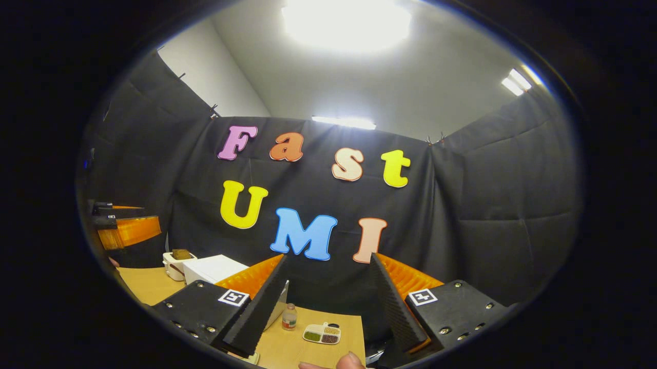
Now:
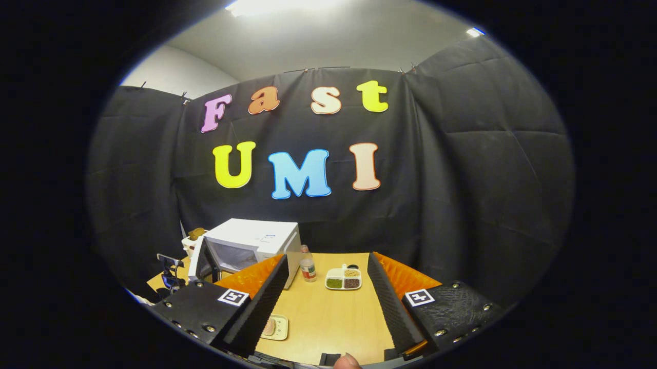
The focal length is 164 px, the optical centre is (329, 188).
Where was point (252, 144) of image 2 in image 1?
[265, 192]
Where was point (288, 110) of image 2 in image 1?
[308, 166]
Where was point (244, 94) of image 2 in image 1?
[270, 131]
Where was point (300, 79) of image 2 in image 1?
[328, 133]
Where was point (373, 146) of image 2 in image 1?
[383, 223]
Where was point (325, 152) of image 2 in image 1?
[334, 221]
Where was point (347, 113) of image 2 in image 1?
[365, 182]
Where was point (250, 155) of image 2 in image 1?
[260, 202]
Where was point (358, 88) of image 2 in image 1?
[383, 156]
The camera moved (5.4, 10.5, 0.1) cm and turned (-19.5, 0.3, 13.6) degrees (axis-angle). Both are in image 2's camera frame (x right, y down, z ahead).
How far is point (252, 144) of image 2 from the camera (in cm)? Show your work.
Match in image 1: (265, 192)
Lens distortion: too large to triangulate
Depth by eye ≈ 89.7 cm
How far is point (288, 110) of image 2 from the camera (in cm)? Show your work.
Match in image 1: (308, 166)
Lens distortion: too large to triangulate
Depth by eye ≈ 87.1 cm
